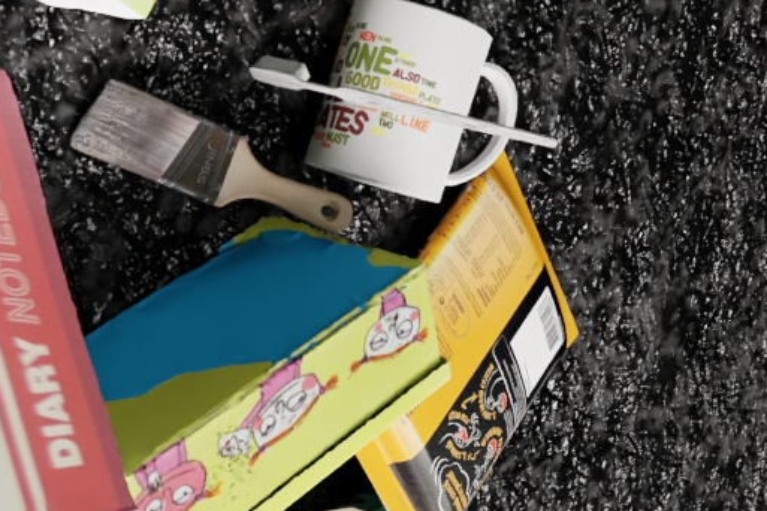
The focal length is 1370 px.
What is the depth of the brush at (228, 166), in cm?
67.2
